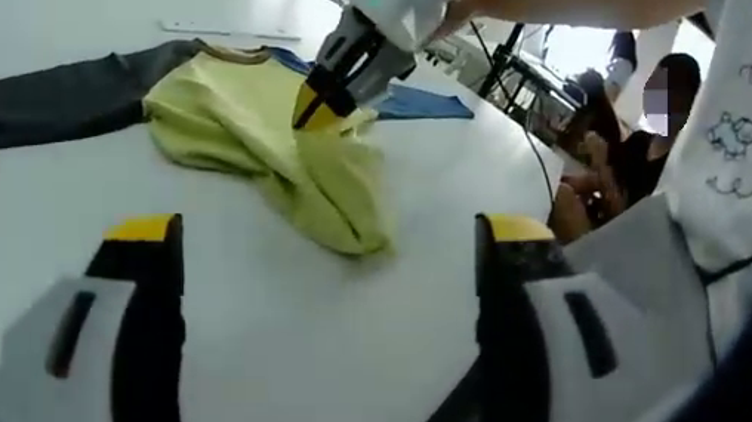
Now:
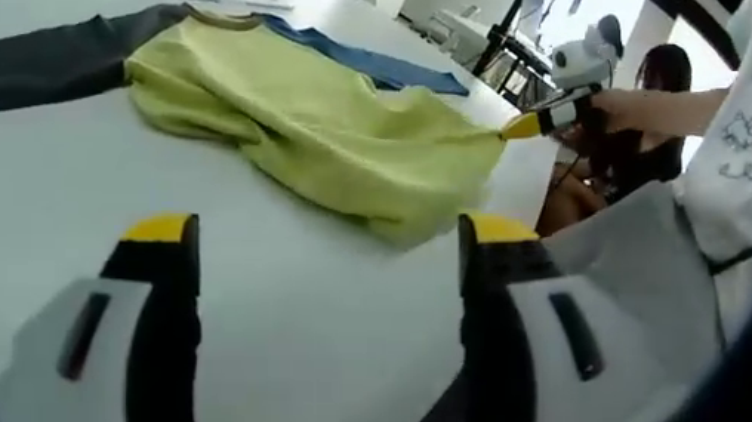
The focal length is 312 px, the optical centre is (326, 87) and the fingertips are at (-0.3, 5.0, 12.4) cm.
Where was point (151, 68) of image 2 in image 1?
[169, 106]
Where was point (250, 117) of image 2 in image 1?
[263, 153]
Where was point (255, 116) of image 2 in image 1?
[268, 151]
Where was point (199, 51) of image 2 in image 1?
[213, 87]
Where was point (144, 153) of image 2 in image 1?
[164, 187]
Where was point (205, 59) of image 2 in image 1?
[219, 96]
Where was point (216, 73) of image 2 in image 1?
[231, 109]
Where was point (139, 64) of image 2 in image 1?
[157, 102]
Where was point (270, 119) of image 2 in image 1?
[281, 154]
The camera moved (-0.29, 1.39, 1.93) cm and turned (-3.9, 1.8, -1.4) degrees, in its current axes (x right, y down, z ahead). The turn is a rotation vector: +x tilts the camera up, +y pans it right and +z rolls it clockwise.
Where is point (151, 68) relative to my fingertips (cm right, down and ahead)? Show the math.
Match in image 1: (169, 106)
Lens distortion: too large to triangulate
Depth ≈ 25.7 cm
Right of the camera ≈ -16.3 cm
Down from the camera ≈ -1.7 cm
Offset = (right, down, depth) − fingertips = (-16.3, -1.7, 25.7) − (-0.3, 5.0, 12.4) = (-16.0, -6.7, 13.3) cm
Would the fingertips close on that exact spot? no
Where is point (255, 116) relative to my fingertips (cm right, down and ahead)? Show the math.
Match in image 1: (268, 151)
Lens distortion: too large to triangulate
Depth ≈ 25.0 cm
Right of the camera ≈ -5.9 cm
Down from the camera ≈ 2.4 cm
Offset = (right, down, depth) − fingertips = (-5.9, 2.4, 25.0) − (-0.3, 5.0, 12.4) = (-5.6, -2.6, 12.6) cm
Would the fingertips close on that exact spot? no
